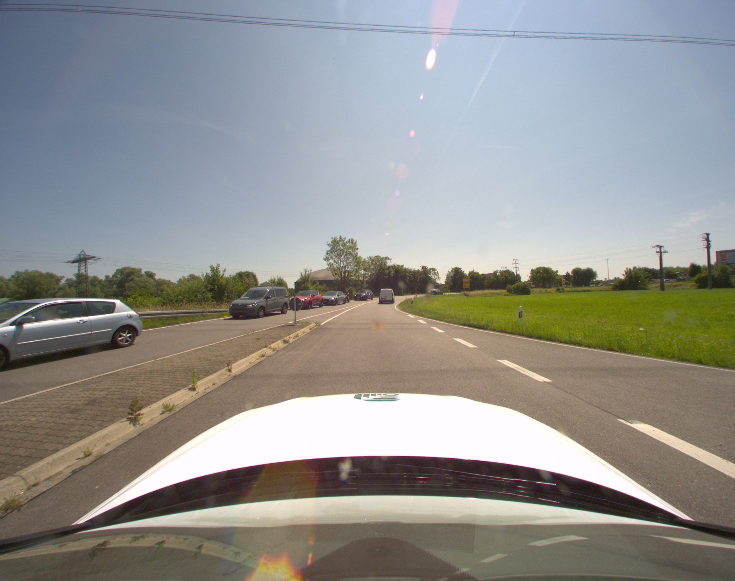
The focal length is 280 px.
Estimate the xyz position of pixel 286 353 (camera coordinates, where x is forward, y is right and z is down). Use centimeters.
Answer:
(685, -216, 158)

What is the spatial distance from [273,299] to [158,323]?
19.7 ft

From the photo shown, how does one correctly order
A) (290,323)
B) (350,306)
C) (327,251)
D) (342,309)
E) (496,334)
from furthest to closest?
(327,251) → (350,306) → (342,309) → (290,323) → (496,334)

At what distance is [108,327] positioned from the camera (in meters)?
7.41

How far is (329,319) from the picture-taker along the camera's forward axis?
14511 millimetres

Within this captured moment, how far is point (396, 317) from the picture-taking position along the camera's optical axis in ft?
53.8

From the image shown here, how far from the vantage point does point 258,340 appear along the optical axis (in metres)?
8.00

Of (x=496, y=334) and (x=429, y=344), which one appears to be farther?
(x=496, y=334)

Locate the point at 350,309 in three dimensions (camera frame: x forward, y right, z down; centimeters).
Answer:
(2249, -185, 170)

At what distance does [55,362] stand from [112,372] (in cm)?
273

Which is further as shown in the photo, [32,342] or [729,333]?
[729,333]

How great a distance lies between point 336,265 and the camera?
46.1 m

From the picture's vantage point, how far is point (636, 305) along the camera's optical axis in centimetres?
2543

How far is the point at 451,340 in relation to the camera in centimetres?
862

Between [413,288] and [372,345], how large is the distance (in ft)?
226

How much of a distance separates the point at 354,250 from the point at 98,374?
4255 cm

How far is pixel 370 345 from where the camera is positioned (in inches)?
312

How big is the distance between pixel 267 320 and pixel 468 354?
11.2 m

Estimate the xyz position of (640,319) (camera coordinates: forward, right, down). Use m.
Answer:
(14.28, 13.90, 1.59)

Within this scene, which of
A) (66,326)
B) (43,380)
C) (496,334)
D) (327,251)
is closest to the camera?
(43,380)

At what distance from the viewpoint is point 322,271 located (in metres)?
75.4

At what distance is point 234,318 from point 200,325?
331 centimetres

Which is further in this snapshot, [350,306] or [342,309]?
[350,306]
